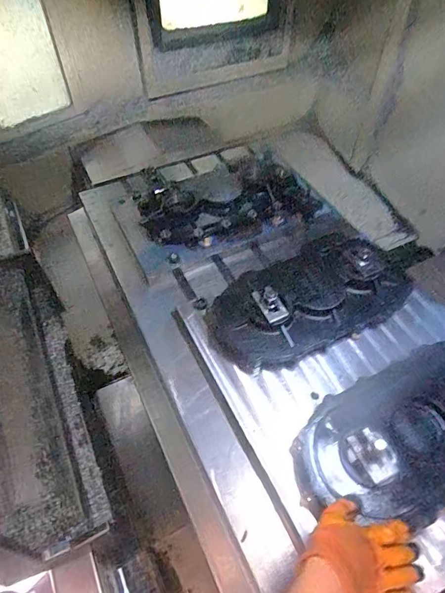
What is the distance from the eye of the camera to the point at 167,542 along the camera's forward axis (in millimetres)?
868

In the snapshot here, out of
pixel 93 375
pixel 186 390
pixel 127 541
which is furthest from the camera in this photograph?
pixel 93 375

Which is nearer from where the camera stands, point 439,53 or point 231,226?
point 231,226

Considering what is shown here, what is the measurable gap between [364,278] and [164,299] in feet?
1.35

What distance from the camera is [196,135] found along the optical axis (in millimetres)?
1727

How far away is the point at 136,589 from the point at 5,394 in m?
0.49

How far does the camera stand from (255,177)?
98.9cm

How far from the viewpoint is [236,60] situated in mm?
1568

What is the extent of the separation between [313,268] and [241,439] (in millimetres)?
347

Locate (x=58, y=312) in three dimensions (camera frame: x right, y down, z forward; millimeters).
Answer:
(-429, 41, 1031)

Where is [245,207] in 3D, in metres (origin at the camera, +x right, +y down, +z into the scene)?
(0.056, -0.212, 0.943)

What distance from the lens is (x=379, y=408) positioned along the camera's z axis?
0.62 m

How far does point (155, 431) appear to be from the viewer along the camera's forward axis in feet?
3.48

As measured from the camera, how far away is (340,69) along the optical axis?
163.6 centimetres

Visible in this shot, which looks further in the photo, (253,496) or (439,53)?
(439,53)

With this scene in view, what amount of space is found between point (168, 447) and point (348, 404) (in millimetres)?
563

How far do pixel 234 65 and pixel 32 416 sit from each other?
1483 mm

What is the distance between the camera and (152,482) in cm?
96.2

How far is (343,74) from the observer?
5.398ft

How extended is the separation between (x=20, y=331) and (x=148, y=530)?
0.53 metres

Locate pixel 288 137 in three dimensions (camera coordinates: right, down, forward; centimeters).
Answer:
(31.7, -76.2, 189.0)

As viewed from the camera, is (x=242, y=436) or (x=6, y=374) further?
(x=6, y=374)

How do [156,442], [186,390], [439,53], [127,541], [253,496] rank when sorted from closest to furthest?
[253,496]
[186,390]
[127,541]
[156,442]
[439,53]
